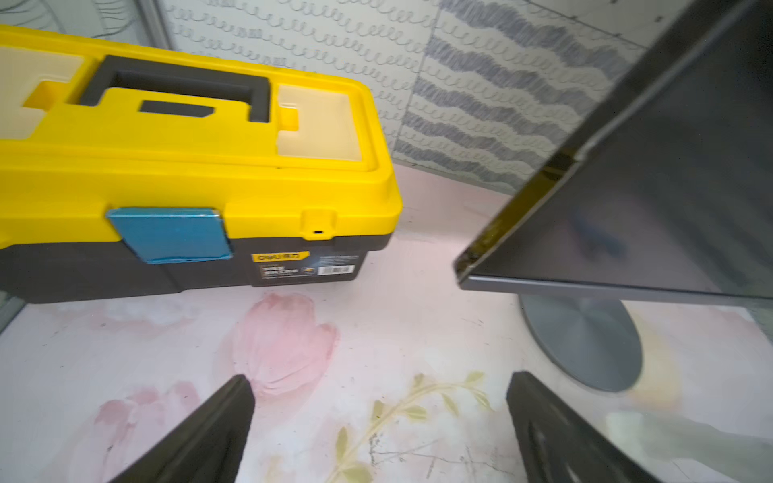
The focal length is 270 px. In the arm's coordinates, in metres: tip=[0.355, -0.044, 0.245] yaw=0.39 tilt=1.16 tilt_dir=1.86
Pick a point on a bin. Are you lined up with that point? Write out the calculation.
Bin: pixel (189, 172)
Going straight down, the gripper lands at: (330, 441)
Gap right in the picture ≈ -0.122 m
Gap up in the picture ≈ 0.125 m
Picture right, in the arm's axes = (cos(yaw), sin(yaw)) = (cos(0.39), sin(0.39)) = (0.925, 0.380)
Picture up, in the arm's axes = (-sin(yaw), cos(yaw)) = (-0.380, 0.925)
Move = gap right · picture right + gap up · picture up = -0.122 · (0.925, 0.380) + 0.125 · (-0.380, 0.925) = (-0.160, 0.069) m
New position = tip + move = (0.355, -0.044) + (-0.160, 0.069) = (0.195, 0.025) m
Distance to move = √((-0.160)² + 0.069²) = 0.174 m
Lined up (within 0.02 m)? 0.174 ≥ 0.02, so no
